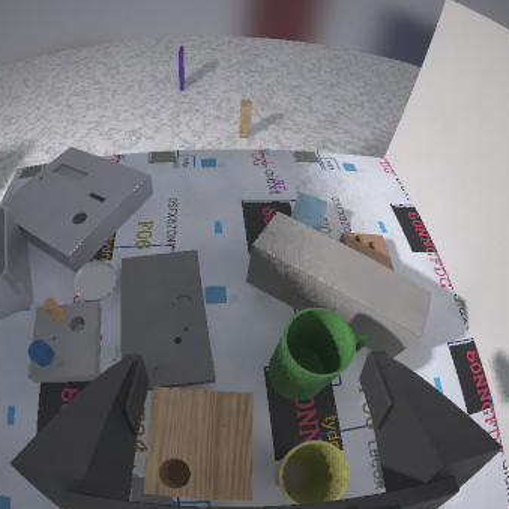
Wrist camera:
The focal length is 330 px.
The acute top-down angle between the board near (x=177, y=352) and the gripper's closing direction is 80°.
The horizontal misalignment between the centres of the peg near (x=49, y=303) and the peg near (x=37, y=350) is 58 mm.
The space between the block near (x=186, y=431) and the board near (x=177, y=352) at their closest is 12 mm.
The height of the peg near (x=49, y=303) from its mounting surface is 34 mm.
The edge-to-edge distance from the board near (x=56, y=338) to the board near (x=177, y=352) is 31 mm.
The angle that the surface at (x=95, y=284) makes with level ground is 0°.
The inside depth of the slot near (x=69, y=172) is 6 mm.
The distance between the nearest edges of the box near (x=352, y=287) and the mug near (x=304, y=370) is 26 mm.
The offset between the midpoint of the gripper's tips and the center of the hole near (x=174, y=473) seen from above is 70 mm.
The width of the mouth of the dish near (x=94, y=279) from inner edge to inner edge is 66 mm.
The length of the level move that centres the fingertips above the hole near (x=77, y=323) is 237 mm.
